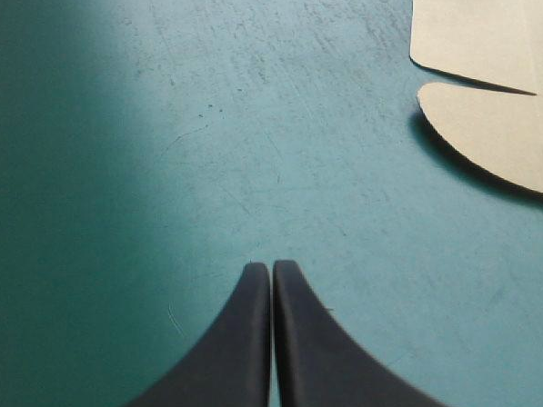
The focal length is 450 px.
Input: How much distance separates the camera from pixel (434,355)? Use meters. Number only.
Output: 0.252
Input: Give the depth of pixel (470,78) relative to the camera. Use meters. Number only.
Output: 0.380
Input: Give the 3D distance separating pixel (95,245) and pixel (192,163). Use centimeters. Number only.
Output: 8.7
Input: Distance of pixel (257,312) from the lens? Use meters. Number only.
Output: 0.091
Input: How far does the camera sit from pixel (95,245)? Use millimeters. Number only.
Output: 291
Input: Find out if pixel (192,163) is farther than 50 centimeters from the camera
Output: No
